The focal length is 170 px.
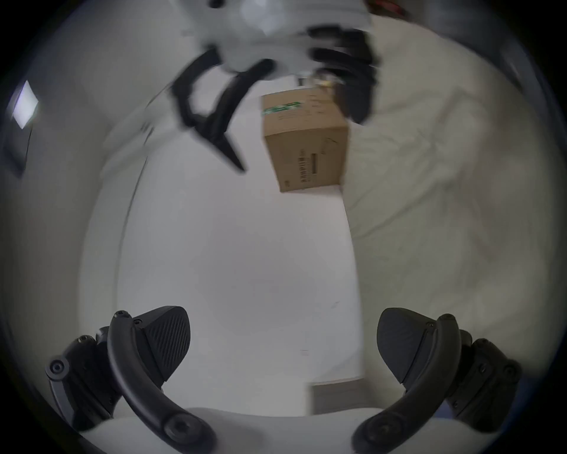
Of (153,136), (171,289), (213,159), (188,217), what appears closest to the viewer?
(171,289)

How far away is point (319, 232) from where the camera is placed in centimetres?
123.8

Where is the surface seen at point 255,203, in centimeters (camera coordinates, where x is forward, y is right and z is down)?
(139.5, -23.7, -20.3)

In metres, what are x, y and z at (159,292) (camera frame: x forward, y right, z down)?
(1.252, -1.194, 0.619)

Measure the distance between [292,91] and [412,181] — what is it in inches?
44.60

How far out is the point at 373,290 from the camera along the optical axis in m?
0.78

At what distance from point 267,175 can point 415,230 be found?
4.266ft

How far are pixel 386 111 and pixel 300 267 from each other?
3.424ft

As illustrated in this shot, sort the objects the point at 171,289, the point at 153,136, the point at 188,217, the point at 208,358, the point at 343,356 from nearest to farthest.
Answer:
the point at 343,356
the point at 208,358
the point at 171,289
the point at 188,217
the point at 153,136

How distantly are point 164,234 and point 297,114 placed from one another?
1.61 m

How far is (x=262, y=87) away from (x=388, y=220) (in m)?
2.81

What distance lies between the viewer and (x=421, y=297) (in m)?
0.36

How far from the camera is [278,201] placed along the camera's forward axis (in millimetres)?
1377

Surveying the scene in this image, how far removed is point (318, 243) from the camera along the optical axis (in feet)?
3.97

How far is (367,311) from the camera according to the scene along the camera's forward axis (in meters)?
0.87

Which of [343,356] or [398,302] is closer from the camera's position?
[398,302]

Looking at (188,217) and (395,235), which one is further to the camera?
(188,217)

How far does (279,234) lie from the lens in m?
1.28

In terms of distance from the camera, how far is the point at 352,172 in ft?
2.80

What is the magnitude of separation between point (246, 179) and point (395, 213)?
1.30m

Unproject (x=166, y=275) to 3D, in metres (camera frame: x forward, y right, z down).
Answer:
(1.294, -1.102, 0.450)

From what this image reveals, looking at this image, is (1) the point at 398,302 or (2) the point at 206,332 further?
(2) the point at 206,332

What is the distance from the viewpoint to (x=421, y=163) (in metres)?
0.30
